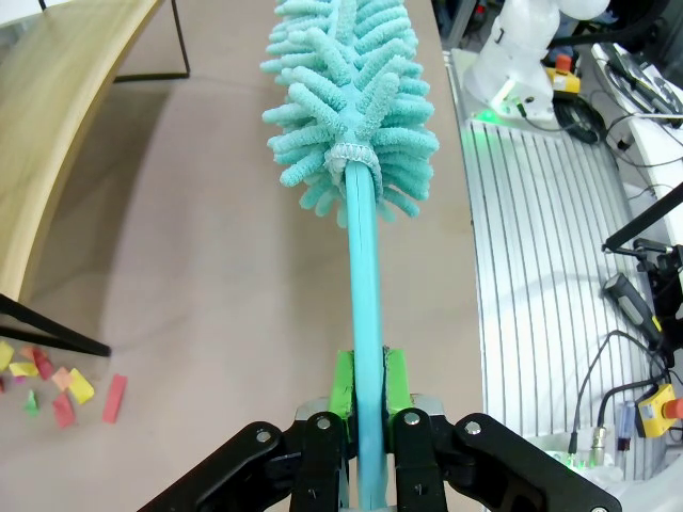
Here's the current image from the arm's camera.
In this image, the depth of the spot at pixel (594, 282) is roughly 24 inches.
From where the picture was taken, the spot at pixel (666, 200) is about 15 inches away.
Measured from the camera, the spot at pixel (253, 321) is 15 inches away.
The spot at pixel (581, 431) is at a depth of 19 inches.
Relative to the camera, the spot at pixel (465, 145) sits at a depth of 27 inches.
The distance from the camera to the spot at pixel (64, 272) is 14 inches.
